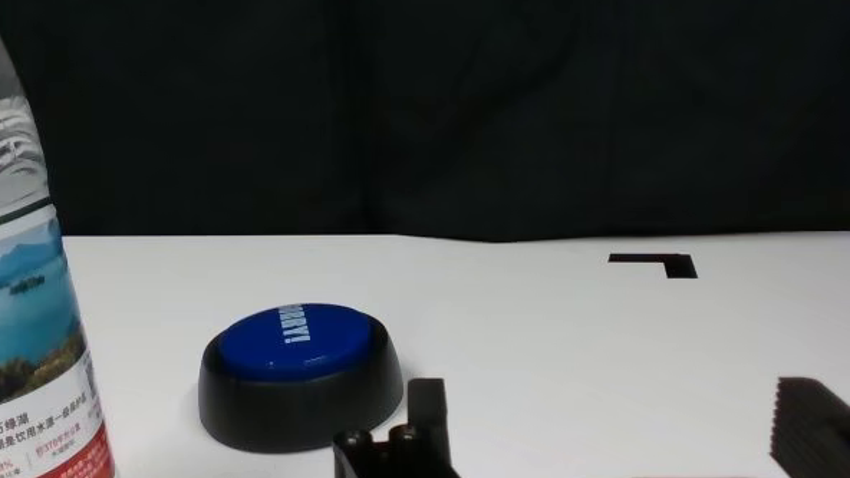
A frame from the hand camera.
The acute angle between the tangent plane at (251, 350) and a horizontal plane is 13 degrees.
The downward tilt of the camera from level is 18 degrees.
